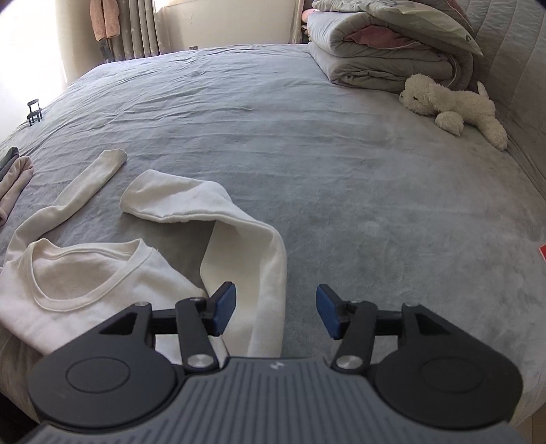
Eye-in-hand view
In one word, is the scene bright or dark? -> Bright
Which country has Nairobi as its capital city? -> Kenya
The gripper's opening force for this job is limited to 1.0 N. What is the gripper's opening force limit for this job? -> 1.0 N
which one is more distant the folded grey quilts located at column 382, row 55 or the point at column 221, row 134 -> the folded grey quilts located at column 382, row 55
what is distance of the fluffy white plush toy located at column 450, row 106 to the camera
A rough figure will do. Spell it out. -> nineteen inches
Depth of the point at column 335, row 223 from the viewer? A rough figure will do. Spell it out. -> eleven inches
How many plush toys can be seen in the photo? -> There is one plush toy.
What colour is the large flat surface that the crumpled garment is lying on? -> The surface is grey.
